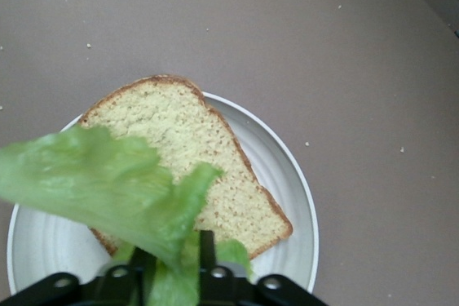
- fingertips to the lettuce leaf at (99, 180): 6.0 cm
